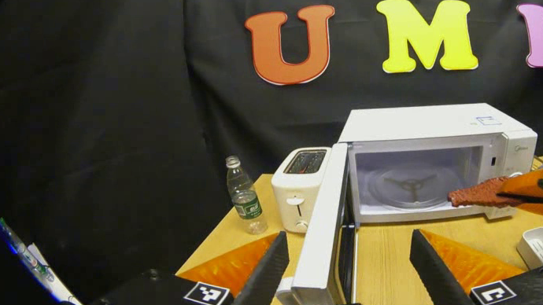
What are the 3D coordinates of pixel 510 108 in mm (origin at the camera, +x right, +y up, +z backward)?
(847, 165, -590)

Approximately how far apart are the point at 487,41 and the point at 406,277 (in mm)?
902

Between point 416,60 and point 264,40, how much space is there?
0.540 meters

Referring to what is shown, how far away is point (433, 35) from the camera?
63.1cm

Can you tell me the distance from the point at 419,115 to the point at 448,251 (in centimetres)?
53.1

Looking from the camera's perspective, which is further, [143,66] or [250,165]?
[250,165]

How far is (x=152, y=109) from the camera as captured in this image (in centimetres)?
79.5

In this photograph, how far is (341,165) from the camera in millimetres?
383

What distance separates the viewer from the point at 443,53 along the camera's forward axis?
63.9 cm

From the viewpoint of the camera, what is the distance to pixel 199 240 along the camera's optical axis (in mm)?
967

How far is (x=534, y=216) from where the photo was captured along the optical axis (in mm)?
336

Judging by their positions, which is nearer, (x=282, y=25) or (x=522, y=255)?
(x=522, y=255)

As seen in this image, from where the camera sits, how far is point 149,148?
2.652 ft

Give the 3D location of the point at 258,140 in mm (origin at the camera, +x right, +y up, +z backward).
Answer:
(-50, 50, -943)

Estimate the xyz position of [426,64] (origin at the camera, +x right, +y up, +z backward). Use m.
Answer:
(0.503, 0.338, -0.674)

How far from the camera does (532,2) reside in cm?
37.7

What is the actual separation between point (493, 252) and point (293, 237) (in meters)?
0.454

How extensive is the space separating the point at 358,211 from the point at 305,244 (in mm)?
344

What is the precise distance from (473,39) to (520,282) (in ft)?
3.083

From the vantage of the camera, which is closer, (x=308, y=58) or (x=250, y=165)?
(x=308, y=58)

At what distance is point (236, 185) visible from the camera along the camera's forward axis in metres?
0.561
